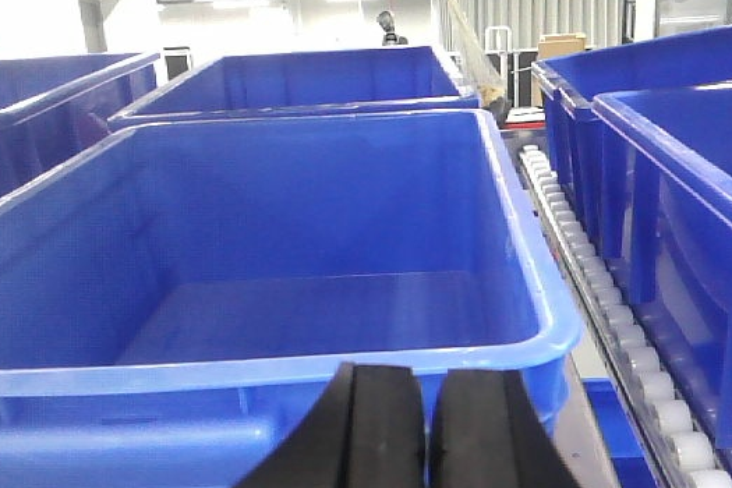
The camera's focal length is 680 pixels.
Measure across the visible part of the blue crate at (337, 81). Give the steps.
Real size ≈ 35.1 cm
Opposite edges: (150, 94), (461, 74)
Size in the image = sqrt((461 - 150)^2 + (94 - 74)^2) = 312 px
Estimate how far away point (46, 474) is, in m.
0.237
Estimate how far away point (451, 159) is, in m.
0.620
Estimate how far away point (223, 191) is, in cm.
63.3
